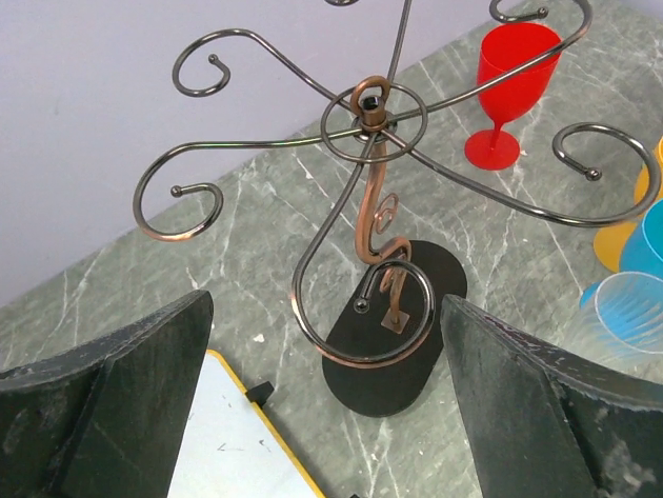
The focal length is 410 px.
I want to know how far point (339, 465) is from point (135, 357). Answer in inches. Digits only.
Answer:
15
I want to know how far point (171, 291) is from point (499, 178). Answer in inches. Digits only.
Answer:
19
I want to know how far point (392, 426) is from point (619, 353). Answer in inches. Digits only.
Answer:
10
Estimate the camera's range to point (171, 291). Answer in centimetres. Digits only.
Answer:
56
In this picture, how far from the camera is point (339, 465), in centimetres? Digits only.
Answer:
43
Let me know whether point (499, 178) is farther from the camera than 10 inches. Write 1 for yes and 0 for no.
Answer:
1
